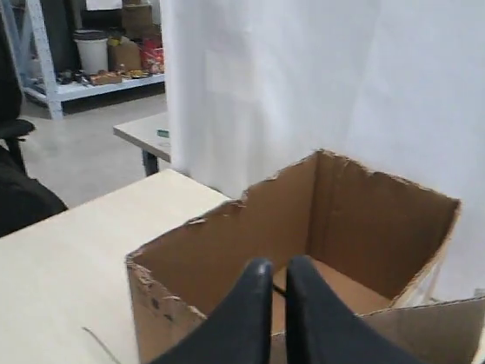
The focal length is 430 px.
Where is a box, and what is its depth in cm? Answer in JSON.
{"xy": [375, 230], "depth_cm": 62.3}
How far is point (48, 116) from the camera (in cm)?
349.2
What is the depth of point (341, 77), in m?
0.61
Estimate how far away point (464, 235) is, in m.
0.56
